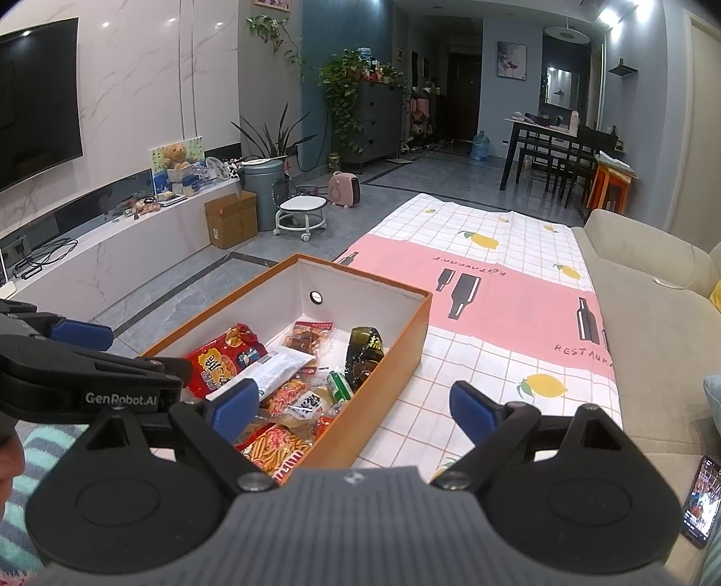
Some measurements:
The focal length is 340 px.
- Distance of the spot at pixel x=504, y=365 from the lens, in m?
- 0.47 m
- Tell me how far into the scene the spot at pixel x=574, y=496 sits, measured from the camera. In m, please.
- 0.05 m
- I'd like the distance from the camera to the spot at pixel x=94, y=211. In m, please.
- 1.28 m
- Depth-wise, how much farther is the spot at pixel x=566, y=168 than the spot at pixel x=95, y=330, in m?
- 2.68 m
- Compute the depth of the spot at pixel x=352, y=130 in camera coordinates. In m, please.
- 2.89 m
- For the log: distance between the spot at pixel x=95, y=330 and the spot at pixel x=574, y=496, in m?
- 0.25 m
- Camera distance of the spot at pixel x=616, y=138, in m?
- 2.09 m
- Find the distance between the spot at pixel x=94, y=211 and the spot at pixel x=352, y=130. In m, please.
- 2.36 m
